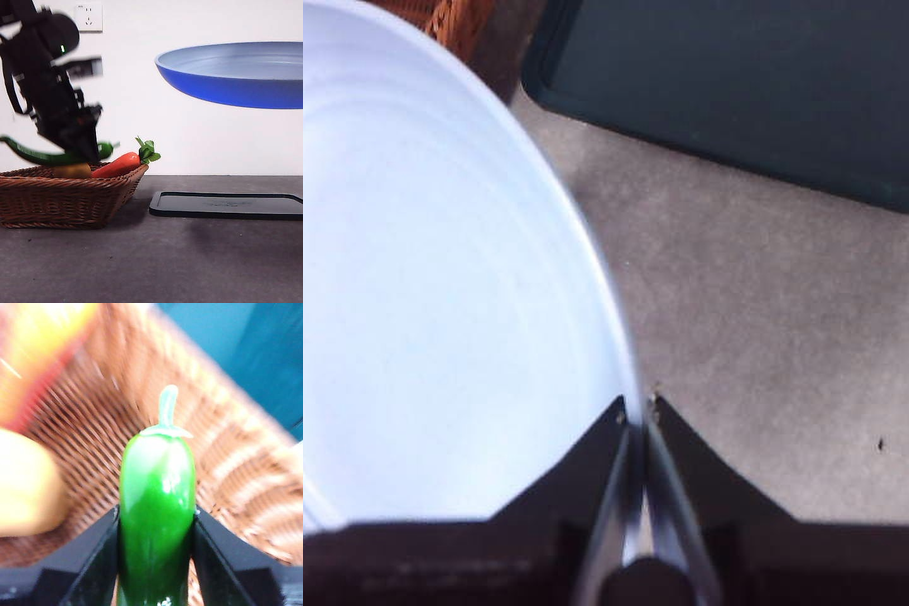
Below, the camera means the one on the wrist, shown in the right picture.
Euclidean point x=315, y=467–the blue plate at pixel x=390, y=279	8.1 cm
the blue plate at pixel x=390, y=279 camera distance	17.7 cm
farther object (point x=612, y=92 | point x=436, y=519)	point x=612, y=92
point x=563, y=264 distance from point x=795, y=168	20.4 cm
